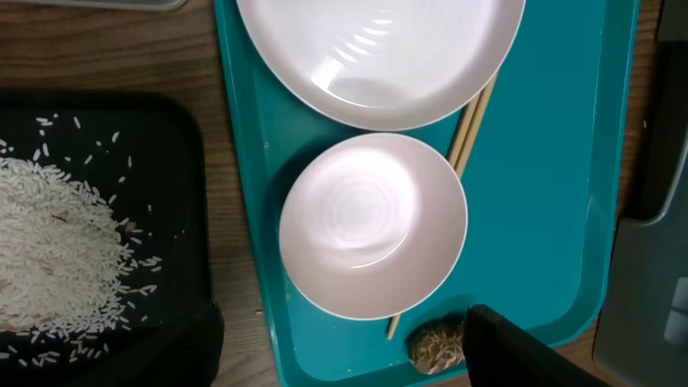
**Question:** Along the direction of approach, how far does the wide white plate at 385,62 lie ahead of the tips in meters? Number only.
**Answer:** 0.177

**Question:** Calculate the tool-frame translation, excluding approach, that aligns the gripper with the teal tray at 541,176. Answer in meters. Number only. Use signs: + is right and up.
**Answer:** [0.163, -0.042]

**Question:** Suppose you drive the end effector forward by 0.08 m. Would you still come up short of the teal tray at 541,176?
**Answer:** yes

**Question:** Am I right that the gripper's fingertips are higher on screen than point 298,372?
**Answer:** yes

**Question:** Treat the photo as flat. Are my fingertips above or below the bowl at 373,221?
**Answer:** below

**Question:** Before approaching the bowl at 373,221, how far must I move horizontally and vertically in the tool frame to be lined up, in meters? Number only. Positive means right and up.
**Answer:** [0.021, -0.057]

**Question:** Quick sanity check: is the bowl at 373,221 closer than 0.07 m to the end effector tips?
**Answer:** no

